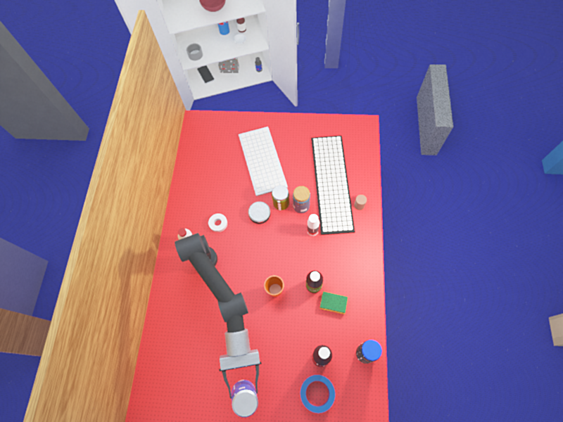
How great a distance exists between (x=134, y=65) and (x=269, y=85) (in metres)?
1.537

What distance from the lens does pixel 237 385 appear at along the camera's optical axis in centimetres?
122.2

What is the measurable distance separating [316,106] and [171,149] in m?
1.268

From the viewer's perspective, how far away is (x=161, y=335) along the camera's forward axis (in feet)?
4.694

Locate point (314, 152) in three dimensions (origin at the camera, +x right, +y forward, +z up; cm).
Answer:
(13.8, 168.1, 24.3)

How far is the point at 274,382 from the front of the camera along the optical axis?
4.446ft

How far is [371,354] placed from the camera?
4.057 ft

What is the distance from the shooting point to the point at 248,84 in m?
2.729

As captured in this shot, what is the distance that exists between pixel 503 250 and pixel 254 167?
1481 millimetres

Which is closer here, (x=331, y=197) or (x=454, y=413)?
(x=331, y=197)

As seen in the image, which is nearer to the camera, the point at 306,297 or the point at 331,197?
the point at 306,297

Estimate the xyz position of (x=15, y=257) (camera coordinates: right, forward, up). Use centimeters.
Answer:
(-133.3, 204.0, -23.1)

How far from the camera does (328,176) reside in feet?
5.346

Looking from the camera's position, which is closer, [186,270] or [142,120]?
[142,120]

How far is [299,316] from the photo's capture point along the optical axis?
4.709 ft

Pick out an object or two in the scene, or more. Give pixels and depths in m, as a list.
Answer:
- jar (369,352): 1.239 m
- bottle (312,225): 1.460 m
- keyboard (332,186): 1.616 m

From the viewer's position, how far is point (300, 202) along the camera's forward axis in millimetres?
1493

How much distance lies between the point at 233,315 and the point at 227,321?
2.7 centimetres
